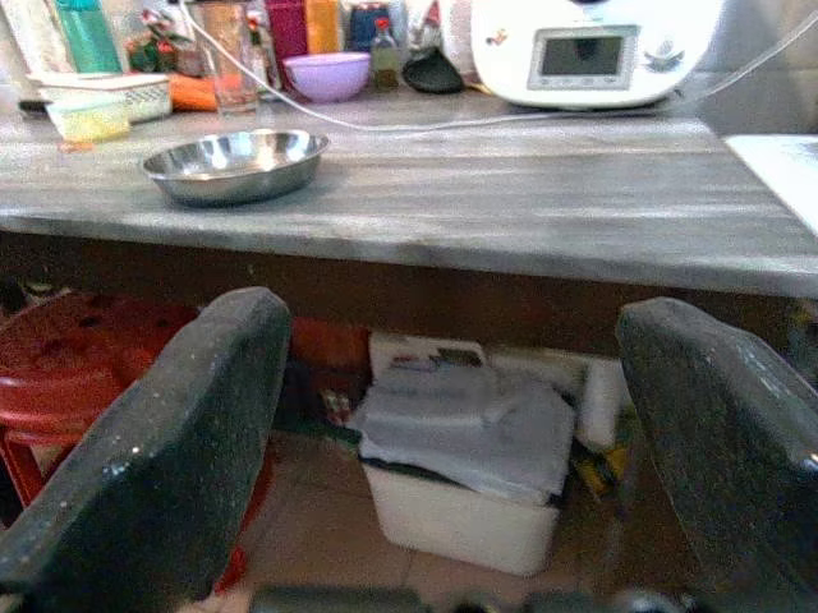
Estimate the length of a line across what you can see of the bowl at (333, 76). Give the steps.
True size ≈ 12.1 cm
Endpoints: (290, 80), (368, 74)
Size in pixels = √((368 − 290)² + (80 − 74)²) = 78 px
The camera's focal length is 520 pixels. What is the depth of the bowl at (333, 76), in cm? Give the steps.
Distance = focal length × true size / size in pixels = 520 × 12.1 / 78 = 80.7 cm
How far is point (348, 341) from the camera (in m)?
1.04
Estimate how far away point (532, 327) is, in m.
0.34
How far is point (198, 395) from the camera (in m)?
0.06
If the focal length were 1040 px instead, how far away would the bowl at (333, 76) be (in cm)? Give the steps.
Distance = focal length × true size / size in pixels = 1040 × 12.1 / 78 = 161.3 cm
